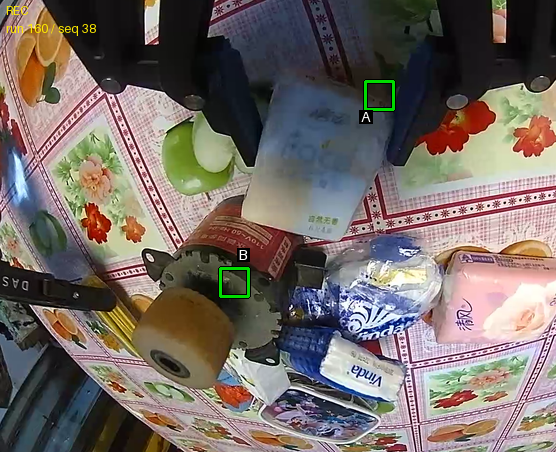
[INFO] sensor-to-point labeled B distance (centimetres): 11.1
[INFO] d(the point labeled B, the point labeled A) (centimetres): 9.6
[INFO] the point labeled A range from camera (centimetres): 11.1
